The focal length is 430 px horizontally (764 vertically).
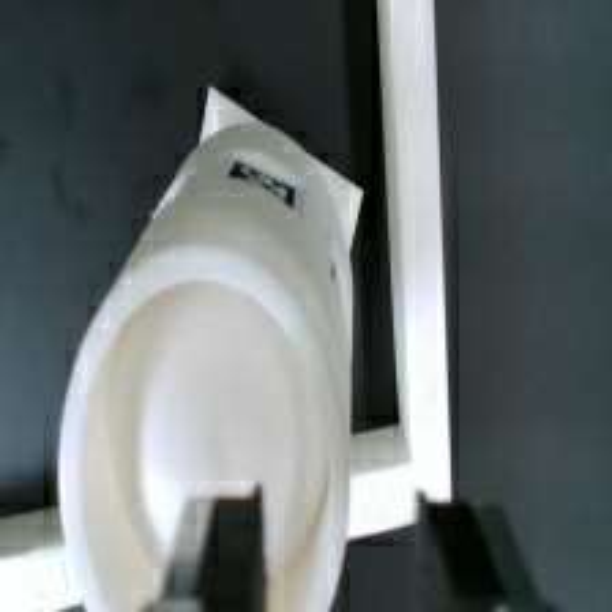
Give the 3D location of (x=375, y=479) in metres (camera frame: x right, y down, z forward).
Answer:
(0.035, 0.053, 0.229)

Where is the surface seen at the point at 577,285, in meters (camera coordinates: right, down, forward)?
(0.155, -0.005, 0.251)

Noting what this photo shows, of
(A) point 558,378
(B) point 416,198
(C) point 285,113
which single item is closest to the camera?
(B) point 416,198

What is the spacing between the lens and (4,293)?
0.784 ft

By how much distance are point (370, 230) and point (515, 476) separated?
124mm

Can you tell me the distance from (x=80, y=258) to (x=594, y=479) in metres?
0.311

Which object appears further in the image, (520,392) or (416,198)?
(520,392)

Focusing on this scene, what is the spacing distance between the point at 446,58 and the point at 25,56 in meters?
0.223

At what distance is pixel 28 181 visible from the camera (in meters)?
0.233

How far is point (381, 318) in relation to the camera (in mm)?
249

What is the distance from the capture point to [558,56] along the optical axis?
0.775 ft

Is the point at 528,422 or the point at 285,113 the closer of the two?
the point at 285,113

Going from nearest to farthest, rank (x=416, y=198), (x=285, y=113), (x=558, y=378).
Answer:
1. (x=416, y=198)
2. (x=285, y=113)
3. (x=558, y=378)

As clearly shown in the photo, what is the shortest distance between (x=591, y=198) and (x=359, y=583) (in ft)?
0.608

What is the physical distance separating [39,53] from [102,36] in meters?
0.033

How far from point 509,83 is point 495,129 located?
15 millimetres

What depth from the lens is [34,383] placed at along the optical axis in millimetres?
245

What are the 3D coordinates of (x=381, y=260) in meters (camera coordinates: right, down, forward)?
(0.040, -0.013, 0.245)

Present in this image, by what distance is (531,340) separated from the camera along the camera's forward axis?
254 millimetres

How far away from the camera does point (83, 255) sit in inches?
9.38

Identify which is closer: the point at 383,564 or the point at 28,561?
the point at 28,561

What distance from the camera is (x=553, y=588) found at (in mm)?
273

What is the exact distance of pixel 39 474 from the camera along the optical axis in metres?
0.252
